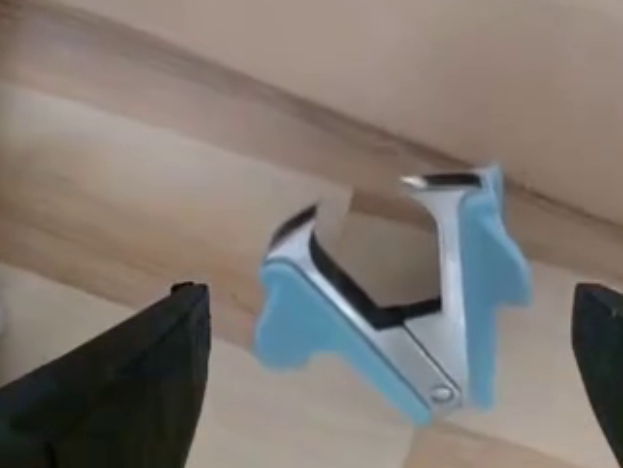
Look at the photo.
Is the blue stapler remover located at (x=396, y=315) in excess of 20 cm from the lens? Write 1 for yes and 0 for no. 0
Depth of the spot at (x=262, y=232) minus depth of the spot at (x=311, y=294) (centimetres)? 2.6
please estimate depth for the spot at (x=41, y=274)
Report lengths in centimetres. 16.0
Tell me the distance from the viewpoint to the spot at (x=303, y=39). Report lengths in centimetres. 13.0
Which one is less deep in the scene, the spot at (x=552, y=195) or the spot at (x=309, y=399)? spot at (x=552, y=195)
